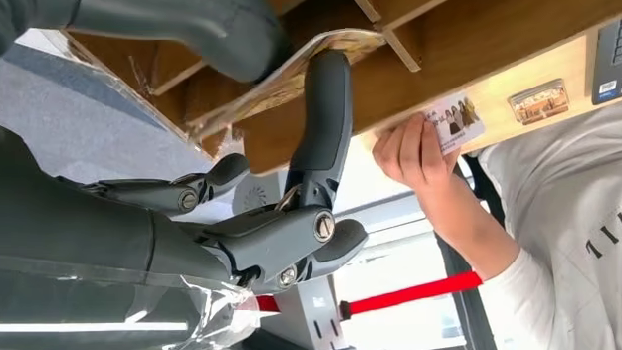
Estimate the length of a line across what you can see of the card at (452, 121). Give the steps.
Real span ≈ 4.8 cm
Edge pixels: (437, 130), (476, 110)
Span in the image = √((476 - 437)² + (130 - 110)²) = 44 px
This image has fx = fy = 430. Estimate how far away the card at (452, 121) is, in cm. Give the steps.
Depth = focal length · real span / span in the image = 430 · 4.8 / 44 = 46.9 cm
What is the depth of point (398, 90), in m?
0.174
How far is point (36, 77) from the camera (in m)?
1.544
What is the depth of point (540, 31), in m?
0.144
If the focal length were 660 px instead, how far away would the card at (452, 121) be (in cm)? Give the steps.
Depth = focal length · real span / span in the image = 660 · 4.8 / 44 = 72.0 cm
